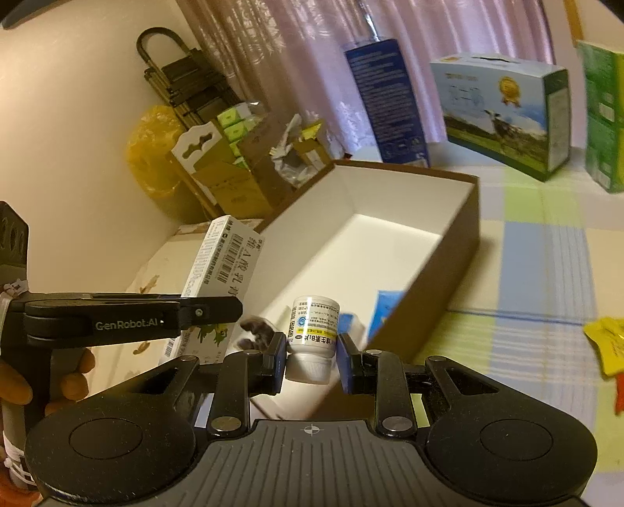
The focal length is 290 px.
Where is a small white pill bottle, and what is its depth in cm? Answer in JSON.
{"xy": [312, 332], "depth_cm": 13.5}
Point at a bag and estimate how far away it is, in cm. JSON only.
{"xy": [156, 156], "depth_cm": 120.8}
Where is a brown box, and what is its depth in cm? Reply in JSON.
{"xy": [464, 234], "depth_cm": 30.3}
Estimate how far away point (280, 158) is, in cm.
110.4
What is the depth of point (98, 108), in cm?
105.9
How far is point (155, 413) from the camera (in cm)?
5.6
